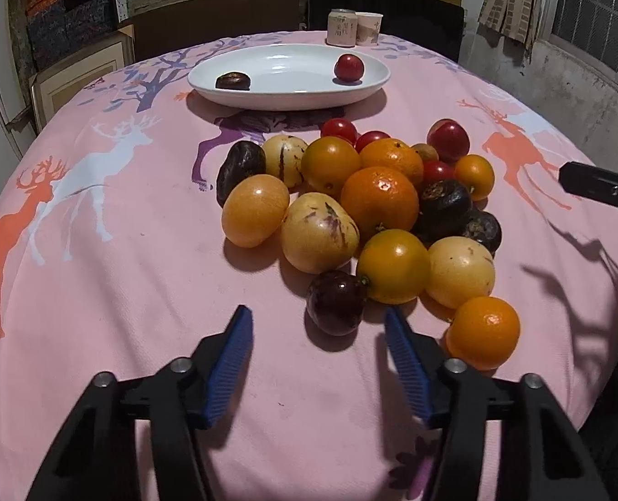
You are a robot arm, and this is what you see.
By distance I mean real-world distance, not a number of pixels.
- So how far is point (207,208) from point (178,394)? Round it. Don't use digits.
- fourteen centimetres
- what is distance of point (455,203) to the camera
Round it. Don't use digits.
- fourteen centimetres
- Distance of point (187,441) relative to point (224,448)? Round it. Don't use digits.
- six centimetres
- camera to point (187,441) longer than camera to point (293,249)? Answer yes or no.
- no
